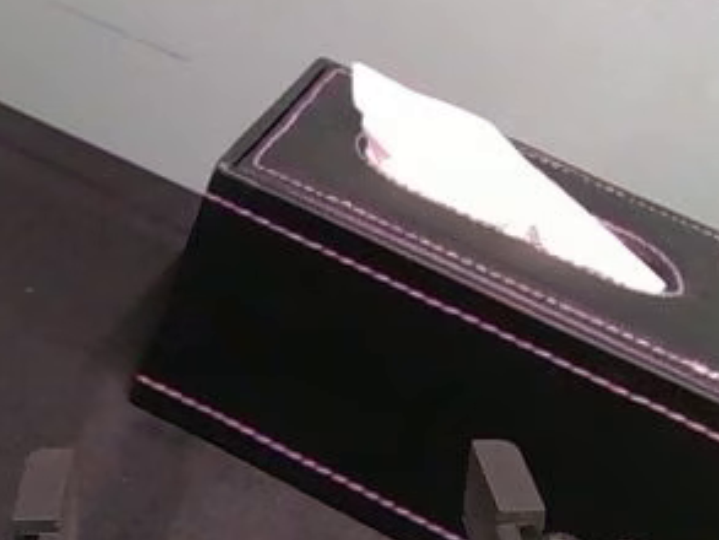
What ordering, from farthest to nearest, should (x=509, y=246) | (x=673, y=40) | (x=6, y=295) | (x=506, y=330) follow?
(x=673, y=40) > (x=6, y=295) > (x=509, y=246) > (x=506, y=330)

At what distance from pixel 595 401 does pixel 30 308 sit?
0.191 meters

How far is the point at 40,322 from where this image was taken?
1.096ft

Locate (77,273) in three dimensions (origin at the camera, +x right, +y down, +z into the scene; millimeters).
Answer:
(-109, 2, 364)

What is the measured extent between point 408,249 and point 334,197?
0.089ft

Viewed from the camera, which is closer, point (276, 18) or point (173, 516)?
point (173, 516)

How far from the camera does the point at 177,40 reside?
684 millimetres

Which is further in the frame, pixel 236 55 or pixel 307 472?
pixel 236 55

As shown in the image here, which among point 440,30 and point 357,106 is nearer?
point 357,106

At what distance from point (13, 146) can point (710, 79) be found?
0.433m

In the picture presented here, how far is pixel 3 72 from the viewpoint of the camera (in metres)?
0.726

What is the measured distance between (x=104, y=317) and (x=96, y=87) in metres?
0.412

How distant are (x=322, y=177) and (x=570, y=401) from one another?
0.309 ft

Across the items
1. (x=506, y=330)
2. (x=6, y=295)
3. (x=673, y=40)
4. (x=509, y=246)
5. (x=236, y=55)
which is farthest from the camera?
(x=236, y=55)

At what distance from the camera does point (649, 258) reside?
338mm

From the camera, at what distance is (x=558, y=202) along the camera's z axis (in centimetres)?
32.1

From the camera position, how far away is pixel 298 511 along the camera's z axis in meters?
0.315

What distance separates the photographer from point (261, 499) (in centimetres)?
31.2

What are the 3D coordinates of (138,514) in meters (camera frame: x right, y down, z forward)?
(-0.066, 0.072, 0.287)

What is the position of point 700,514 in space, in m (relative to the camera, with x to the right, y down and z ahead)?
(0.093, 0.067, 0.292)

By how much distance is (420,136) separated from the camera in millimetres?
317

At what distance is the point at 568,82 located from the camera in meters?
0.646

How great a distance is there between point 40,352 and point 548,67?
1.400 feet
